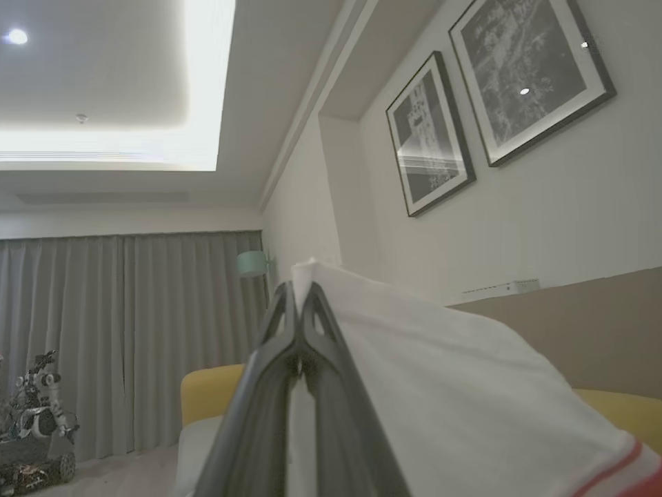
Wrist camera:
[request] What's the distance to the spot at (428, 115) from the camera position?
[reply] Roughly 5.1 ft.
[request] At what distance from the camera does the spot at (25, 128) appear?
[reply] I'd estimate 7.2 ft.
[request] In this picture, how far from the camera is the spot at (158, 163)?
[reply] Close to 9.0 ft.
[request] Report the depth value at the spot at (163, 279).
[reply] I'd estimate 10.7 ft.
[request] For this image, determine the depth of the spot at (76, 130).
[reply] Roughly 7.7 ft from the viewpoint.
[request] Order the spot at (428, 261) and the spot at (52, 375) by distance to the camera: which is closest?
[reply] The spot at (428, 261) sits closer.
